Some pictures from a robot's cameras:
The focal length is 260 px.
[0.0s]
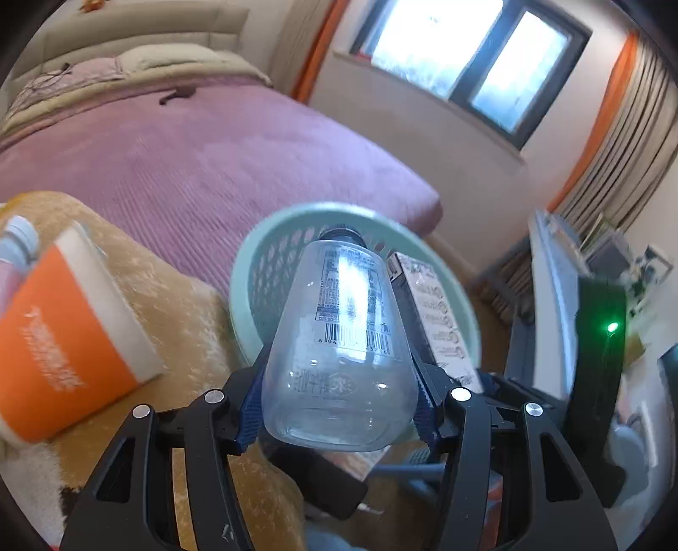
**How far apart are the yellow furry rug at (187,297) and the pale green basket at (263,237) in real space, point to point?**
9 cm

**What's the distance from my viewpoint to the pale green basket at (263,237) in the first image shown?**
22 cm

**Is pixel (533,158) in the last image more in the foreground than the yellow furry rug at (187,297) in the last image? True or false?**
false

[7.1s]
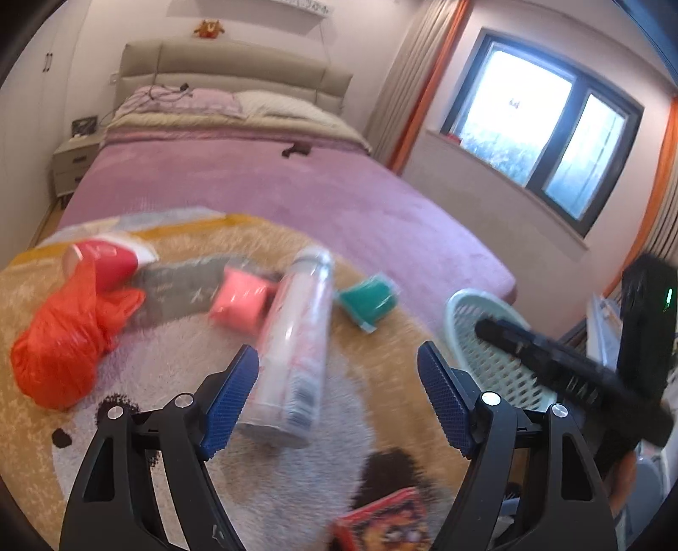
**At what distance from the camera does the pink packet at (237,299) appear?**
19 cm

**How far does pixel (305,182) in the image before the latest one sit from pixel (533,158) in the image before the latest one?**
145 cm

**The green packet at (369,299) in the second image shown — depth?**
24 cm

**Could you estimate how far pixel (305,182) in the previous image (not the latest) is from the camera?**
66 cm

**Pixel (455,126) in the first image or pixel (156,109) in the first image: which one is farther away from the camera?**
pixel (455,126) in the first image

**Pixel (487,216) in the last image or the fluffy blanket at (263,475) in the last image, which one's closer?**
the fluffy blanket at (263,475) in the last image

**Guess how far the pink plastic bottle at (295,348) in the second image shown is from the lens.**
15 cm

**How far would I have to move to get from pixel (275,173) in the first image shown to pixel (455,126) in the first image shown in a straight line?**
137 cm

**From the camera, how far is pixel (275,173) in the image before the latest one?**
63 cm

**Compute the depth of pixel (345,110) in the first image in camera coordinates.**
172 cm

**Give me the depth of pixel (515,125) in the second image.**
143 cm

